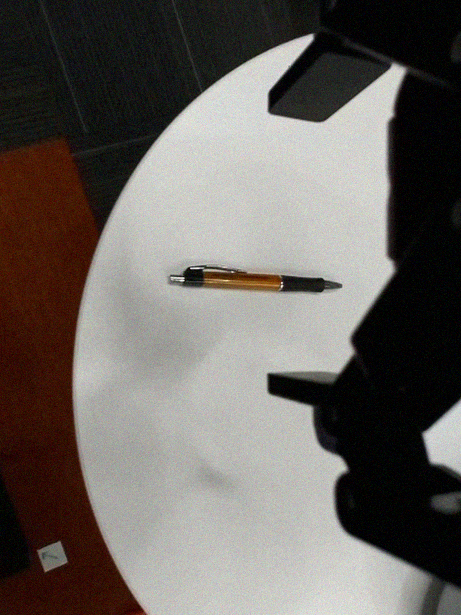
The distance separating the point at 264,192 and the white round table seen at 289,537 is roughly 28.0 cm.
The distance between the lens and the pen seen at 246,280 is 38.0 cm.
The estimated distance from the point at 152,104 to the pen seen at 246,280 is 92.7 cm.
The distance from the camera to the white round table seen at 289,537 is 36.1 cm.
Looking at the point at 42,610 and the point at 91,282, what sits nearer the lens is the point at 91,282.
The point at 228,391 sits 36.2 cm from the camera.
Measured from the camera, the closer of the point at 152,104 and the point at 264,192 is the point at 264,192.
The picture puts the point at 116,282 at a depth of 36.1 cm.
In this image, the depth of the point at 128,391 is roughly 35.0 cm.
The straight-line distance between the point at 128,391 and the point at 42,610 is 93.1 cm.
